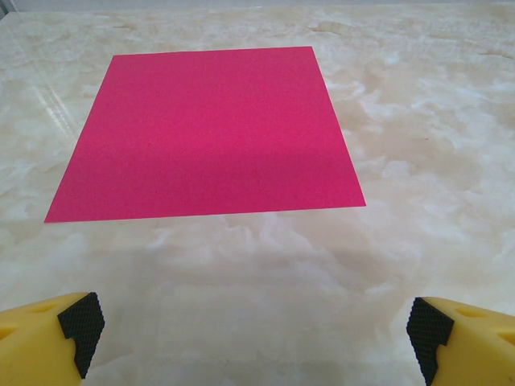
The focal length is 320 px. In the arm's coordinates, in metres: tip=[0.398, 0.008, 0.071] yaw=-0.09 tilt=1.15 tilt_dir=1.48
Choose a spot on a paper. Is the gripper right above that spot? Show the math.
Paper: at (201, 133)
Where the gripper would land: (252, 359)
Gap right in the picture ≈ -0.038 m
Gap up in the picture ≈ 0.148 m
Picture right, in the arm's axes = (cos(yaw), sin(yaw)) = (cos(-0.09), sin(-0.09)) = (0.996, -0.090)
Picture up, in the arm's axes = (-sin(yaw), cos(yaw)) = (0.090, 0.996)
Move = gap right × picture right + gap up × picture up = -0.038 × (0.996, -0.090) + 0.148 × (0.090, 0.996) = (-0.025, 0.151) m
Goal = tip + move = (0.398, 0.008) + (-0.025, 0.151) = (0.373, 0.159) m
Distance to move = √((-0.025)² + 0.151²) = 0.153 m
Lined up (within 0.02 m)? 0.153 ≥ 0.02, so no
